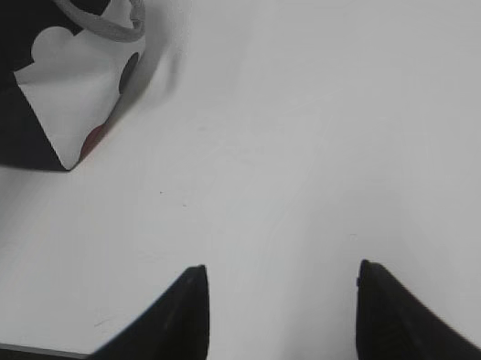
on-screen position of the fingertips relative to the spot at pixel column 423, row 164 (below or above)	below
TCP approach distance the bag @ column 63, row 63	12.5 inches
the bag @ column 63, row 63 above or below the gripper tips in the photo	above
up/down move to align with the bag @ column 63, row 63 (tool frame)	up: 0.8 inches
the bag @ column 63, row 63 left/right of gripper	left
